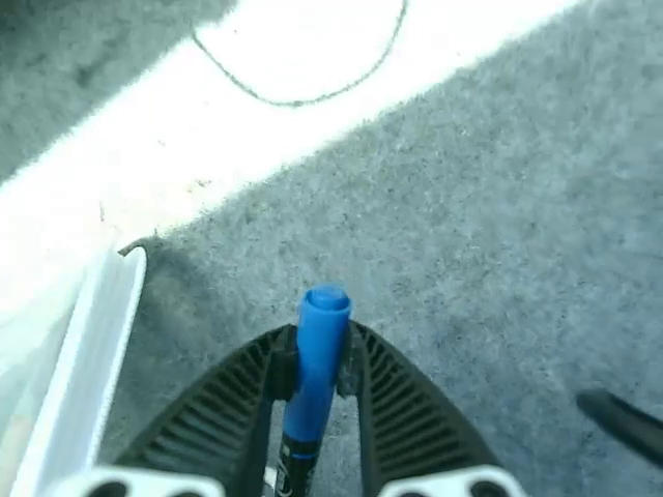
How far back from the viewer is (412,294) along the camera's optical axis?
0.212 m

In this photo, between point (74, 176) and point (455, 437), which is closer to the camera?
point (455, 437)

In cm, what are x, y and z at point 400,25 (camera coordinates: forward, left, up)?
(18.8, -2.3, 9.0)

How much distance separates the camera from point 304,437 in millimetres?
132

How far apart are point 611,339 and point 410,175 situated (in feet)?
0.359

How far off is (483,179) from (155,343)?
0.601 feet

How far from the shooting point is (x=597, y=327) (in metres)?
0.198

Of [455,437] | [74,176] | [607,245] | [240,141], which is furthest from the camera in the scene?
[74,176]

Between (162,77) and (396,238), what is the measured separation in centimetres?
13.0

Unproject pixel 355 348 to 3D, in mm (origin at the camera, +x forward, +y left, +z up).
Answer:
(117, -3, -25)

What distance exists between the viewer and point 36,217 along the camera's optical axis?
24.5cm

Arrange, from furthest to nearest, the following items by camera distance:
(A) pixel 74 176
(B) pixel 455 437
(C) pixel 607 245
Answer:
(A) pixel 74 176 → (C) pixel 607 245 → (B) pixel 455 437

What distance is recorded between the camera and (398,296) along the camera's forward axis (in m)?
0.214

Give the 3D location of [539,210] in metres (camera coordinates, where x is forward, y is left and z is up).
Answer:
(0.193, -0.081, 0.016)

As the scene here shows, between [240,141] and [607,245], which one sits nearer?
[607,245]

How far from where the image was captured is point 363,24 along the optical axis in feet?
0.627

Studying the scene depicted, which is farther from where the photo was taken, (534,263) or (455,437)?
(534,263)

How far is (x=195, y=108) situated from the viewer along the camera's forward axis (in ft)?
0.703

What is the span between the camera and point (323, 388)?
0.125m

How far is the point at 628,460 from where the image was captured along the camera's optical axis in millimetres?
208

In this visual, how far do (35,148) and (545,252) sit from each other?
249mm

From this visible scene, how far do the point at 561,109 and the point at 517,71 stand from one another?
0.023m

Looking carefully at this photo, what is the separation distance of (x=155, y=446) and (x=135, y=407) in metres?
0.202
